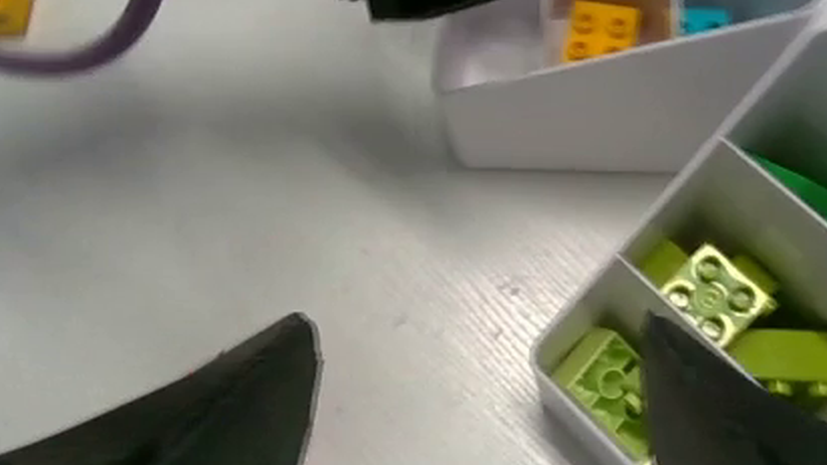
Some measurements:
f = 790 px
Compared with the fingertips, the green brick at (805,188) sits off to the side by 114 mm to the right.
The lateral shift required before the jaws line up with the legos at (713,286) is 80 mm to the right.
